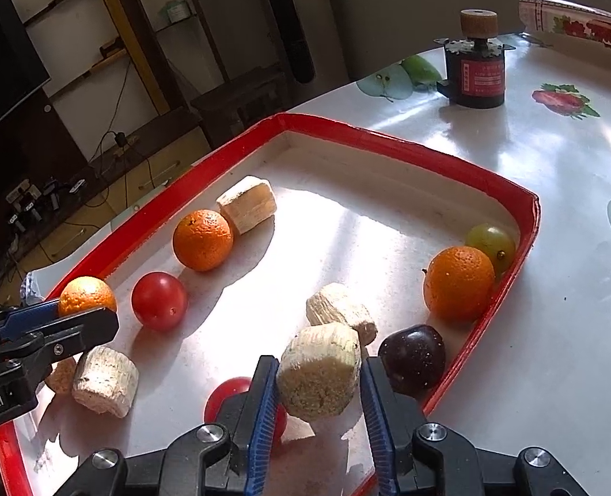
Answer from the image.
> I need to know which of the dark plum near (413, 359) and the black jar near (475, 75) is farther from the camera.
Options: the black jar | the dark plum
the black jar
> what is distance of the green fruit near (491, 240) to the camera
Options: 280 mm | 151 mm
151 mm
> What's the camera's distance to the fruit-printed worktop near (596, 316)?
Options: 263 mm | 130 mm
130 mm
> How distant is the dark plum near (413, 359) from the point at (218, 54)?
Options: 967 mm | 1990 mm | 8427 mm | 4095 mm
1990 mm
